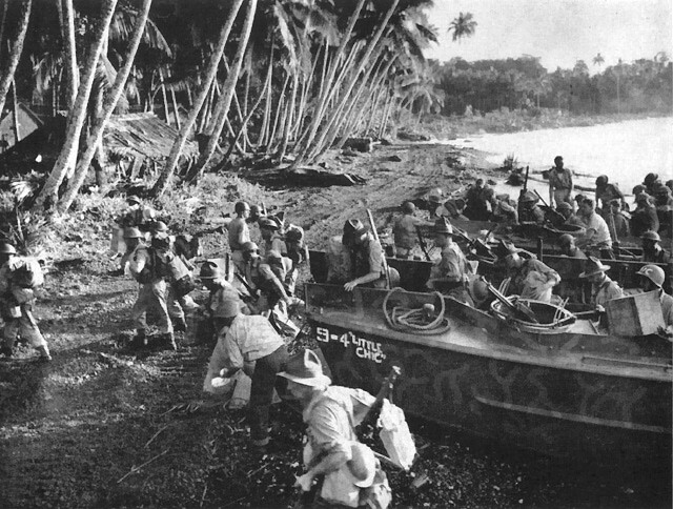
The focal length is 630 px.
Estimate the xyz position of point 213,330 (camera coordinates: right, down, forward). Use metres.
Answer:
(-1.49, 0.92, 7.59)

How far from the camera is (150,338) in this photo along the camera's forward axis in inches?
328

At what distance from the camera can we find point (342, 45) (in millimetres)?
21859

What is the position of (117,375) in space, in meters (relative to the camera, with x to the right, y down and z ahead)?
(-2.55, 1.41, 7.27)

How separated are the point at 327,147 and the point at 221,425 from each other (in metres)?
22.7

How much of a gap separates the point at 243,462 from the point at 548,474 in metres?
2.79

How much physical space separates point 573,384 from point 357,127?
1677 inches

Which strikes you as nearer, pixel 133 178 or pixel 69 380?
pixel 69 380

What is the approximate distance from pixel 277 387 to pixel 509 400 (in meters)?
2.13

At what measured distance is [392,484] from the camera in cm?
541

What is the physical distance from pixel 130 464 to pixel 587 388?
13.4 feet

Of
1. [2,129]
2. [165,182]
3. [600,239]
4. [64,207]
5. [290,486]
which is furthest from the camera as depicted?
[2,129]

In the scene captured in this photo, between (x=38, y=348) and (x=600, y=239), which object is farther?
(x=600, y=239)

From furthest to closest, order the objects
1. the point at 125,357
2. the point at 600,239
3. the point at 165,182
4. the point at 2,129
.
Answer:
1. the point at 2,129
2. the point at 165,182
3. the point at 600,239
4. the point at 125,357

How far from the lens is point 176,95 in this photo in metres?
32.9

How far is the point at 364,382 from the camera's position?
6.43 m

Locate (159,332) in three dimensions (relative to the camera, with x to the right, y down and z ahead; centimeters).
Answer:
(-242, 107, 855)

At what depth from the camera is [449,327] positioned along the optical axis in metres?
6.12

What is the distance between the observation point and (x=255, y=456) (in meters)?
5.76

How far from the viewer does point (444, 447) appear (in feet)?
19.9

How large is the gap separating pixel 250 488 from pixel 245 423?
43.0 inches

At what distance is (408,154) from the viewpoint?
120 ft

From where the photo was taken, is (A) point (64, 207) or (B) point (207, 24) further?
(B) point (207, 24)
